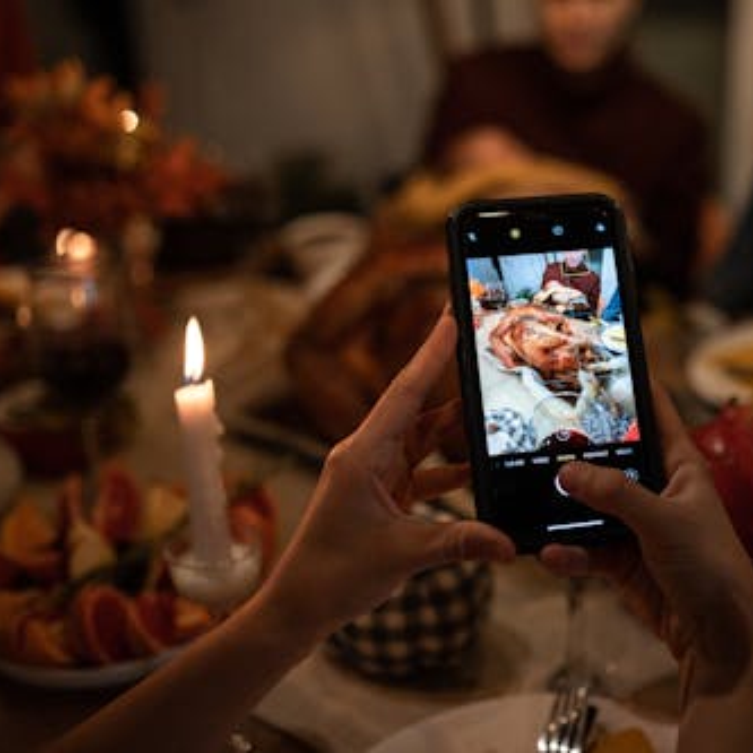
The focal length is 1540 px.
[INFO] range to the white candle seen at (202, 453): 34.6 inches
[INFO] range to the white plate seen at (722, 347): 54.1 inches
[INFO] the white candle seen at (202, 453) width across: 0.8 inches
[INFO] est. length of the white candle seen at (202, 453): 5.5 inches
